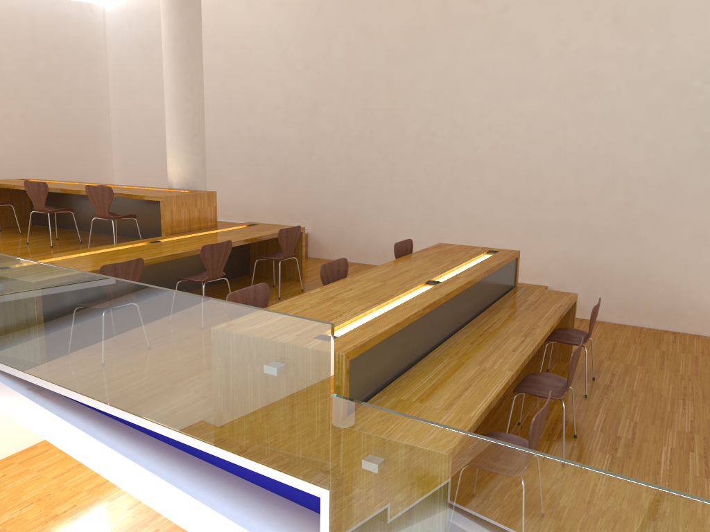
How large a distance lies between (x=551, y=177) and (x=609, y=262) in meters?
1.08

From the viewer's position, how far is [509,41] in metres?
6.57

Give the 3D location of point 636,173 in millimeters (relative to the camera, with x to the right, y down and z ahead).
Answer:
(2836, -934, 6202)

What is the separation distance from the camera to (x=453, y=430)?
2.35 m

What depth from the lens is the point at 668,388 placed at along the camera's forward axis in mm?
4775

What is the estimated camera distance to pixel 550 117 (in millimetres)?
6505

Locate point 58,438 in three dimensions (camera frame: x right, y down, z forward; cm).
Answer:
(-186, 108, 385)

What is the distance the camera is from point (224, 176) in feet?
28.6

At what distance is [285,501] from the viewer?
3247 millimetres

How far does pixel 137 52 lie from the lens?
29.9 ft

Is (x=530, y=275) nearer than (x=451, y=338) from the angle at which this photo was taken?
No

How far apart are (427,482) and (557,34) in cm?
537

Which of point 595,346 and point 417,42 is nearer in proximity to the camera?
point 595,346

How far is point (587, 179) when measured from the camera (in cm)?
643

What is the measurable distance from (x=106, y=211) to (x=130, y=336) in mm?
3077

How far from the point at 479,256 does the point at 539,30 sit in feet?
9.21

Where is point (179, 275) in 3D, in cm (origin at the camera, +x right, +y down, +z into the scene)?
(-175, 9, 613)

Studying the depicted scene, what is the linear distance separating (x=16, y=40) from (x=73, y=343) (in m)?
6.34

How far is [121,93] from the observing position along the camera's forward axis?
9419mm

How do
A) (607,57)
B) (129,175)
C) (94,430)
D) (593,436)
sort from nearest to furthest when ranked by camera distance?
(94,430), (593,436), (607,57), (129,175)

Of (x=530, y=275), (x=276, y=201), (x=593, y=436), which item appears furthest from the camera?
(x=276, y=201)

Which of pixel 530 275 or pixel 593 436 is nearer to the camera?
pixel 593 436

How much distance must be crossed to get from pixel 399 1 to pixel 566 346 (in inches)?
171
